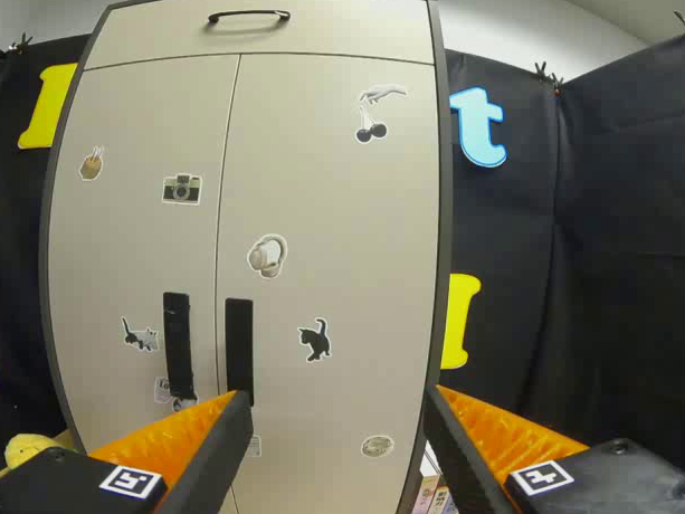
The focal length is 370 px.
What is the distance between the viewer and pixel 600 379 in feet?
2.50

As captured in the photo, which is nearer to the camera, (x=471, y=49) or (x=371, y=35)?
(x=371, y=35)

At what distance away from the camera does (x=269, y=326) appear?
0.39 meters

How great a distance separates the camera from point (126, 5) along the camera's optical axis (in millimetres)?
373

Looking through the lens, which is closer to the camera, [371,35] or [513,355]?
[371,35]

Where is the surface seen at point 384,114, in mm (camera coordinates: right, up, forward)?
(52, 192, 393)

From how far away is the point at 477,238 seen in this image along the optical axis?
90.8 centimetres

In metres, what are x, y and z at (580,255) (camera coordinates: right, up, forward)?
(0.688, -0.007, 0.872)

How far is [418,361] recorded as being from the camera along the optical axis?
1.316 ft

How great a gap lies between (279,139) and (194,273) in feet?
0.66

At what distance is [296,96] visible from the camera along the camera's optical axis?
0.39 metres

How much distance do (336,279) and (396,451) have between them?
27.8cm

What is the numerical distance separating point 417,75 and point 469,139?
0.56 m

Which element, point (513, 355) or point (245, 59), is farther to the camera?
point (513, 355)

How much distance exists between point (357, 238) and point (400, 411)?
24.9cm

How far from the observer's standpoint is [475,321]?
3.013 feet

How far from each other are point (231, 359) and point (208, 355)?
0.115 ft

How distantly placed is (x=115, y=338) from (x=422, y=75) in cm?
56.5

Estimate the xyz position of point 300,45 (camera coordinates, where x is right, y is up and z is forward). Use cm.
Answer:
(-5.5, 31.2, 38.8)

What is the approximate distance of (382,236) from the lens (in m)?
0.40

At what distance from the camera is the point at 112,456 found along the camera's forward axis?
0.08 meters
